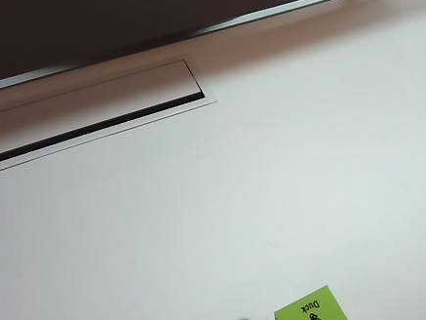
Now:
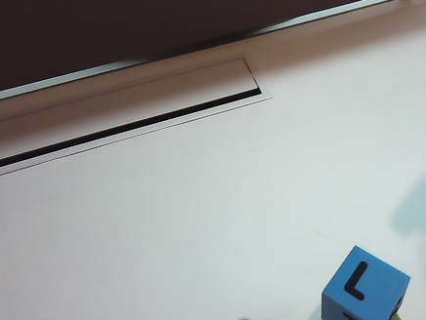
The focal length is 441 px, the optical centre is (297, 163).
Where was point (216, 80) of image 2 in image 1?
[155, 85]
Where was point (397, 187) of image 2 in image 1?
[348, 191]
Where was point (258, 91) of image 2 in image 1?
[202, 95]
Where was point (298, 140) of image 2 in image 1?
[245, 145]
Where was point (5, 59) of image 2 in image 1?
out of view
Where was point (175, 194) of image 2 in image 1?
[113, 211]
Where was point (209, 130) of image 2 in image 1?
[148, 139]
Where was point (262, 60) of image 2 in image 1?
[204, 63]
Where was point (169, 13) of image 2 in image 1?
[98, 14]
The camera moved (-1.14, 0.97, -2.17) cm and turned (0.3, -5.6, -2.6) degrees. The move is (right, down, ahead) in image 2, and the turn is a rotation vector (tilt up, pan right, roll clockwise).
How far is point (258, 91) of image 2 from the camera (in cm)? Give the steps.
In image 1: (202, 95)
Lens distortion: small
With the camera's turn undone = (202, 95) rotated by (-0.3, 5.6, 2.6) degrees = (249, 95)
Disparity in x = 249 - 258 = -9 px, too small to triangulate
Estimated depth ≈ 64.7 cm
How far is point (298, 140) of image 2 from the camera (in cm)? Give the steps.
In image 1: (245, 145)
Lens distortion: small
With the camera's turn undone = (245, 145) rotated by (-0.3, 5.6, 2.6) degrees = (289, 146)
Disparity in x = 289 - 298 = -9 px, too small to triangulate
Estimated depth ≈ 58.0 cm
